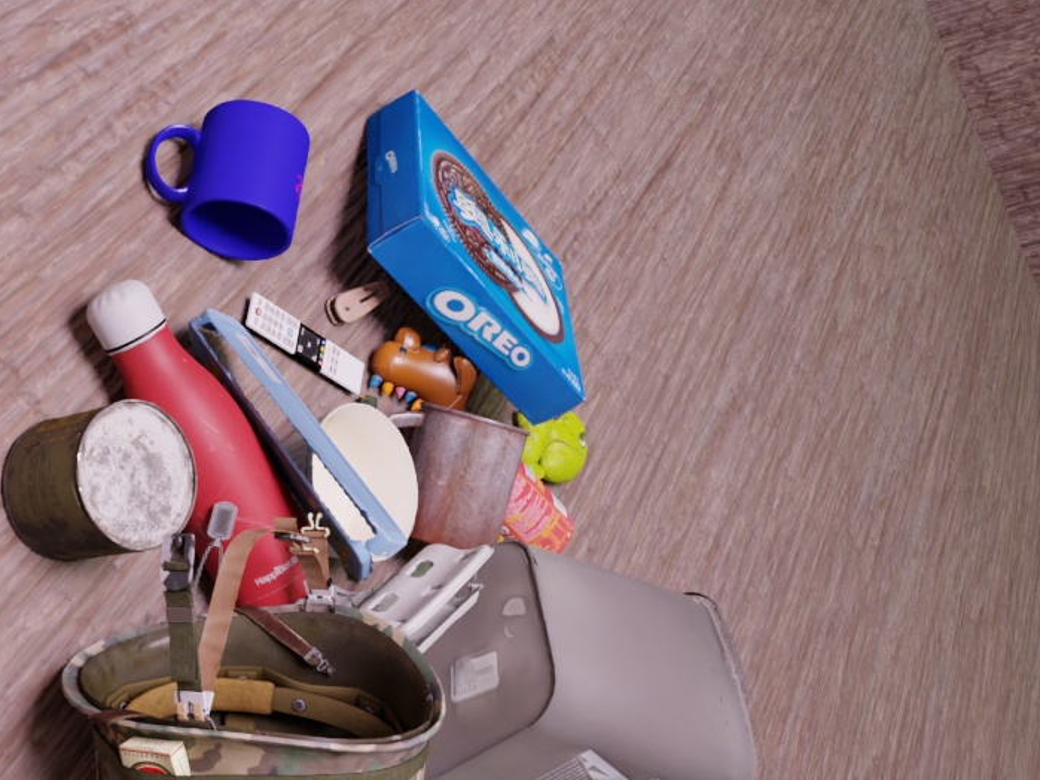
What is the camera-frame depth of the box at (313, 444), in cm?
90.6
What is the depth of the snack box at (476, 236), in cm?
114.6
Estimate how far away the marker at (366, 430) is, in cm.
105.6
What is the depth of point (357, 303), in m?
1.073
